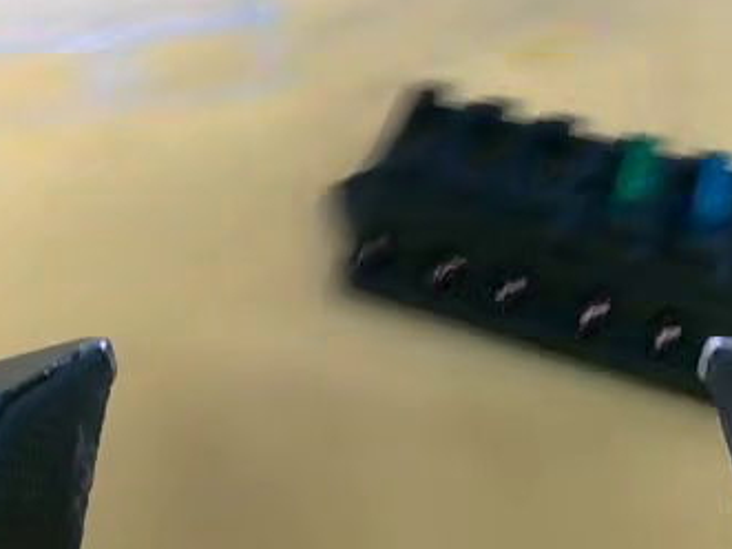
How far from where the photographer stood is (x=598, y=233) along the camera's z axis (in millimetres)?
168

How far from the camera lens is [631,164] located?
0.578 ft

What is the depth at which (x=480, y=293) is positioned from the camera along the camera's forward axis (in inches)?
7.00

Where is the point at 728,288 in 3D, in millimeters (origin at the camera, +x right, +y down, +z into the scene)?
(67, 3, 162)

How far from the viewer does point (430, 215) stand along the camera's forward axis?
175 millimetres

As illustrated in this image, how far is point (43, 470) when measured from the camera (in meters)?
0.08

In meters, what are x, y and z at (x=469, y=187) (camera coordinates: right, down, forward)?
(0.020, -0.017, 0.173)

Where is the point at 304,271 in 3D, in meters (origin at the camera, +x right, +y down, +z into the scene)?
(-0.014, 0.000, 0.194)

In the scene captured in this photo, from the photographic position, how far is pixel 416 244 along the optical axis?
0.586ft

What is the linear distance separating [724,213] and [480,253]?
0.153 ft

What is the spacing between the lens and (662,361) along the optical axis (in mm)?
169

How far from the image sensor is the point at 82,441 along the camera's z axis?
89 millimetres

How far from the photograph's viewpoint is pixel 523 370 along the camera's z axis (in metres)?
0.18
